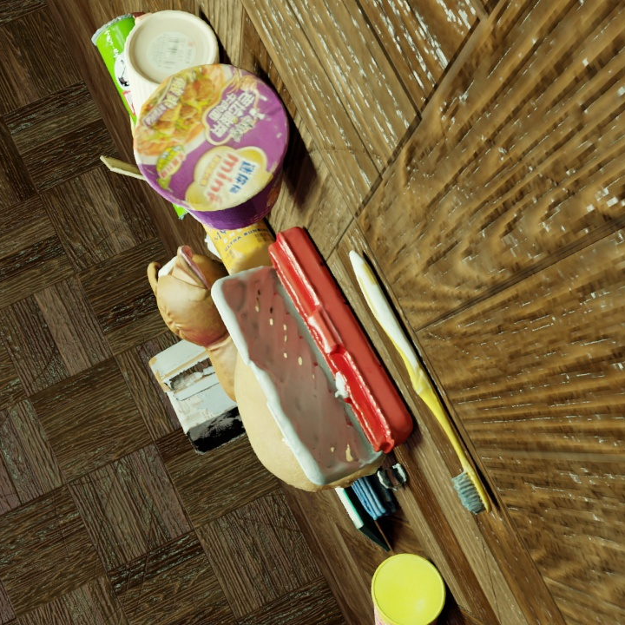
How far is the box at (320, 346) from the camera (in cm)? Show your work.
Opposite edges: (241, 270), (359, 478)
True span across the view ~ 20.0 cm
Span in the image = sqrt((359 - 241)**2 + (478 - 270)**2) = 239 px
Focal length ~ 800 px
Depth = focal length * true span / span in the image = 800 * 20.0 / 239 = 66.9 cm
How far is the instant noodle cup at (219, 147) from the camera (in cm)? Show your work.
Opposite edges: (217, 63), (216, 229)
True span across the view ~ 12.7 cm
Span in the image = sqrt((217 - 216)**2 + (229 - 63)**2) = 166 px
Depth = focal length * true span / span in the image = 800 * 12.7 / 166 = 61.2 cm
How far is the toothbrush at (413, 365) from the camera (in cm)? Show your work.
Opposite edges: (350, 251), (481, 511)
True span across the view ~ 19.1 cm
Span in the image = sqrt((481 - 350)**2 + (511 - 251)**2) = 291 px
Depth = focal length * true span / span in the image = 800 * 19.1 / 291 = 52.5 cm
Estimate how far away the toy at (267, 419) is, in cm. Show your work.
Opposite edges: (236, 344), (383, 460)
True span across the view ~ 18.0 cm
Span in the image = sqrt((383 - 236)**2 + (460 - 344)**2) = 187 px
Depth = focal length * true span / span in the image = 800 * 18.0 / 187 = 77.0 cm
